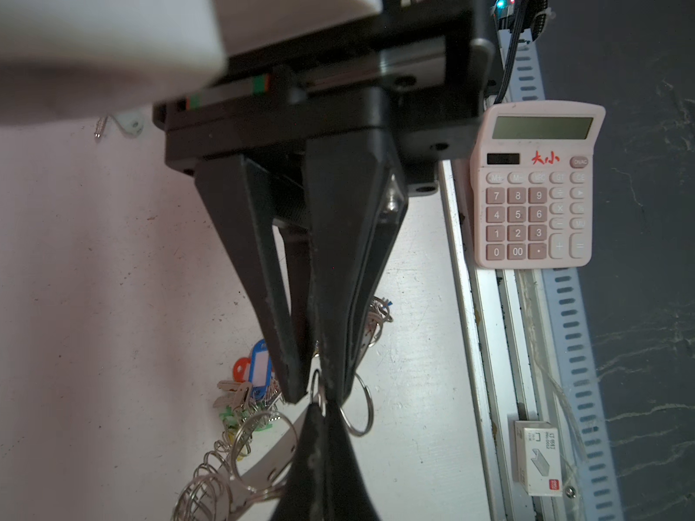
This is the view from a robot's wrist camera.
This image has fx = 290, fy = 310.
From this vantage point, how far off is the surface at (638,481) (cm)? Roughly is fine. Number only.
32
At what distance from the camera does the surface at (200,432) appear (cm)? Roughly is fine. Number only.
26
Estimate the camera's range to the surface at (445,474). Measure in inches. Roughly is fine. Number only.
12
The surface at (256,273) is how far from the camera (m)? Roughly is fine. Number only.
0.09
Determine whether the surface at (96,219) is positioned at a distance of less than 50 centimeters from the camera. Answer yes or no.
yes
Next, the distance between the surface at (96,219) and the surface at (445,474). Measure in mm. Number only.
410
